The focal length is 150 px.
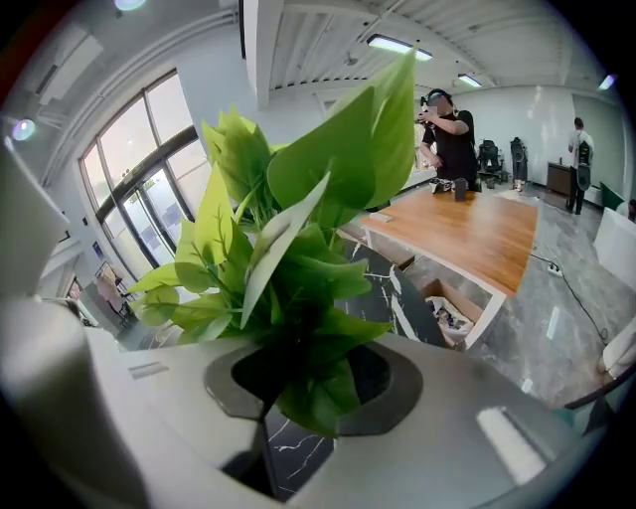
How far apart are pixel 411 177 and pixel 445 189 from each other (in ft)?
11.069

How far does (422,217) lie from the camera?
0.871 meters

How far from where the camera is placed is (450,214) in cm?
78.5

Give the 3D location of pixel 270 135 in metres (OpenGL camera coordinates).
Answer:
(-0.863, 2.200, -2.310)

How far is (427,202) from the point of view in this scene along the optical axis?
1.020m

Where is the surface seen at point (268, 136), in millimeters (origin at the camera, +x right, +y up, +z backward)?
(-898, 2176, -2307)

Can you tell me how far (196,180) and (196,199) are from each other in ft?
1.289

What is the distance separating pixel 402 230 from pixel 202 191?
3.540 m

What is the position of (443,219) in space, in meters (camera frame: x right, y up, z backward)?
(0.799, 0.217, -0.771)

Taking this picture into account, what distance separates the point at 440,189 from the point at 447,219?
0.579 meters

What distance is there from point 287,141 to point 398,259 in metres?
2.798

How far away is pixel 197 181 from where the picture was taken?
95.34 inches

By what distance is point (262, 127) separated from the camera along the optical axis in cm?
220.4

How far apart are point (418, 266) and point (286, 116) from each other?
130.73 inches

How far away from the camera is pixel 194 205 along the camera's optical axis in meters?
2.563

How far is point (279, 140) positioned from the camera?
2396 mm

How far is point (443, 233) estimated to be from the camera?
67.8 cm

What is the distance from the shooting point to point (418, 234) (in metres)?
0.753
